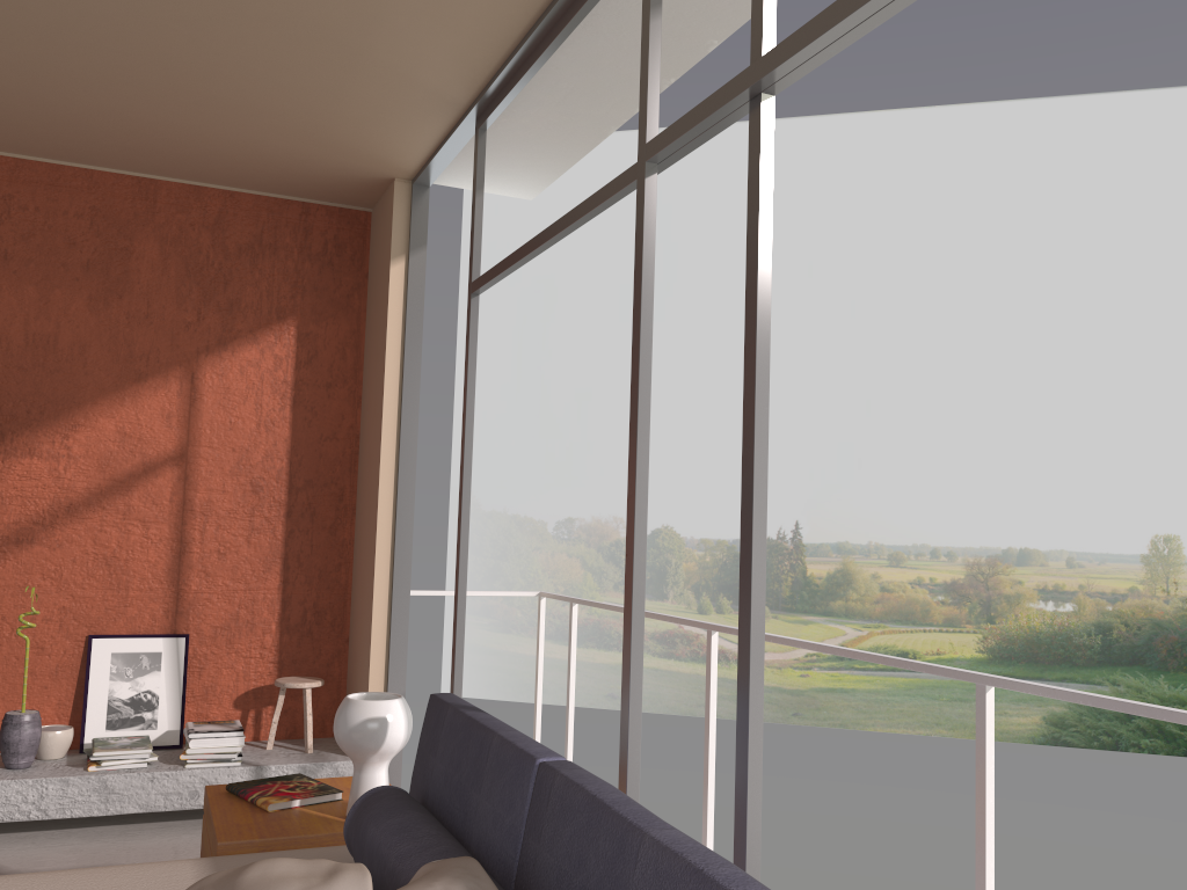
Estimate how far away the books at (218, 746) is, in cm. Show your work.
Opposite edges: (188, 746), (244, 744)
Actual span ≈ 26.6 cm
Apparent span = √((244 - 188)² + (746 - 744)²) = 56 px
Focal length ≈ 1030 px
Distance = focal length × actual span / apparent span = 1030 × 26.6 / 56 = 489.2 cm
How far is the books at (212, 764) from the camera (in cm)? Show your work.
Opposite edges: (184, 765), (241, 762)
Actual span ≈ 27.0 cm
Apparent span = √((241 - 184)² + (765 - 762)²) = 57 px
Distance = focal length × actual span / apparent span = 1030 × 27.0 / 57 = 487.9 cm
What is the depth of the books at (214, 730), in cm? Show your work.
Opposite edges: (185, 729), (243, 729)
Actual span ≈ 27.8 cm
Apparent span = 243 - 185 = 58 px
Distance = focal length × actual span / apparent span = 1030 × 27.8 / 58 = 493.7 cm
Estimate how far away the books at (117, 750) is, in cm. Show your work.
Opposite edges: (91, 749), (152, 746)
Actual span ≈ 28.2 cm
Apparent span = √((152 - 91)² + (749 - 746)²) = 61 px
Distance = focal length × actual span / apparent span = 1030 × 28.2 / 61 = 476.2 cm
